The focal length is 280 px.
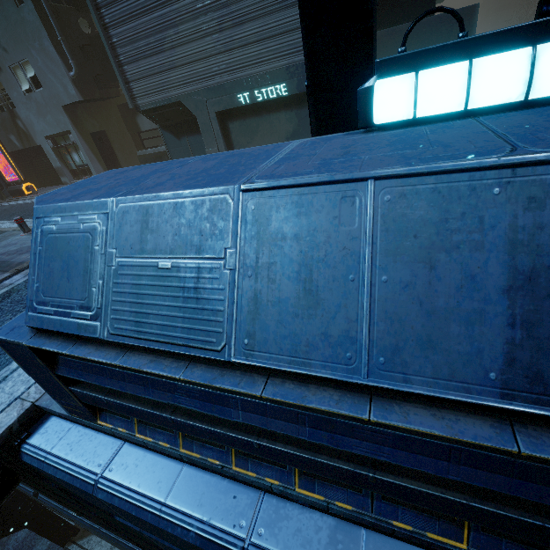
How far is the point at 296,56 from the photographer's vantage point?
9.32 m

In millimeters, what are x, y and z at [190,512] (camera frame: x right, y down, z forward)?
(-650, 1824, 2171)

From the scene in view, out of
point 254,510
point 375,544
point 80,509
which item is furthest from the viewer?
point 80,509

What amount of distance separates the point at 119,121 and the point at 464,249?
75.2ft

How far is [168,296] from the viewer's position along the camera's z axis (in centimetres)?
164

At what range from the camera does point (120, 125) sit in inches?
731

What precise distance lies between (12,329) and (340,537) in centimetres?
294

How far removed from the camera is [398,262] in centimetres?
118

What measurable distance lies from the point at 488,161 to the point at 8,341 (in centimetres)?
329

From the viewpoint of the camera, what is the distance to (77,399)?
2.52 meters

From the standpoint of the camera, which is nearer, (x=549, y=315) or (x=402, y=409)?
(x=549, y=315)

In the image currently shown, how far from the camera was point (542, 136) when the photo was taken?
1.18 m

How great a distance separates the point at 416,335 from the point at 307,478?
140 centimetres

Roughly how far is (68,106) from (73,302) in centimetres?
1948

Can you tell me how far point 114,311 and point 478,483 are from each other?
2098 millimetres

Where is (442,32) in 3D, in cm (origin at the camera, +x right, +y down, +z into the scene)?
(593, -863, 998)

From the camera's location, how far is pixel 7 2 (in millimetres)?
12993

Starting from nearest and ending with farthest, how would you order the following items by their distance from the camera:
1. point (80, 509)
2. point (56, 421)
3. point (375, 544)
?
1. point (375, 544)
2. point (56, 421)
3. point (80, 509)

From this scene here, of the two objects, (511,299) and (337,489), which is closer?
(511,299)

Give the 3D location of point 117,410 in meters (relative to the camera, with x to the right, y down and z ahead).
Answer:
(-1.31, 1.12, 2.34)

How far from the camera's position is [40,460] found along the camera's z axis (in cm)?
281

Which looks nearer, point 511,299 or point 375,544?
point 511,299

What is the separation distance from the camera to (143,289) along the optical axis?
1717 millimetres
